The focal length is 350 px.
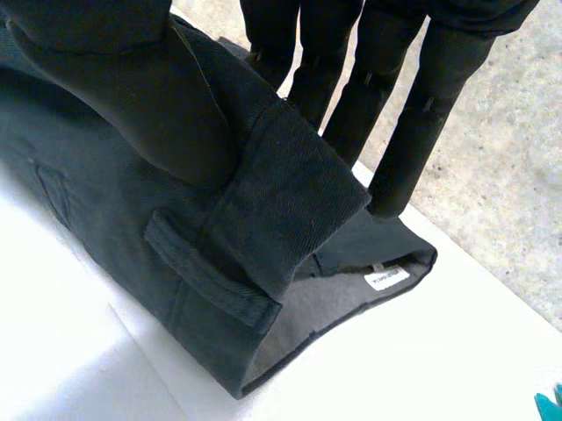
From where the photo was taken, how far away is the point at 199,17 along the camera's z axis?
28.21 inches

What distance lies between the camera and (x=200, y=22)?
2.361 ft
